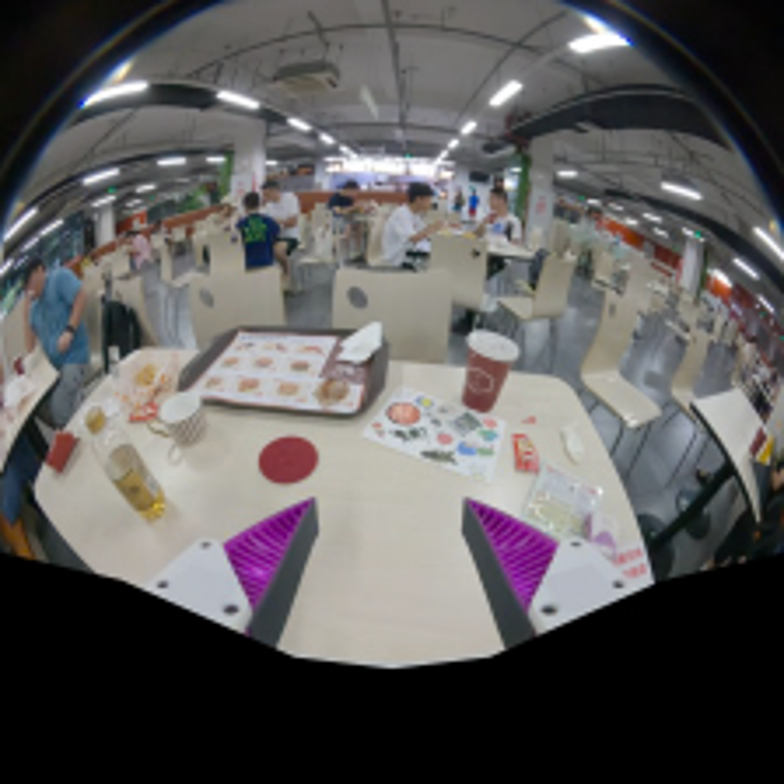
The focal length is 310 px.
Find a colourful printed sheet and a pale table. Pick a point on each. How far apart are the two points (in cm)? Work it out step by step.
Colourful printed sheet: pixel (439, 432), depth ≈ 48.9 cm
Pale table: pixel (369, 526), depth ≈ 34.7 cm
Gap across the image ≈ 14.3 cm
Depth gap = 48.9 - 34.7 = 14.2 cm
Distance = √(gap across the image² + depth gap²) = √(14.3² + 14.2²) = 20.2 cm
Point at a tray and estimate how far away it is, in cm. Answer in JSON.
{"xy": [281, 365], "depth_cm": 59.5}
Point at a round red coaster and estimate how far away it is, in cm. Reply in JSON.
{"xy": [288, 460], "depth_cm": 42.0}
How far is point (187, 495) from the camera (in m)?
0.341
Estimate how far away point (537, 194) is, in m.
4.894
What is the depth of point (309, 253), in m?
2.864
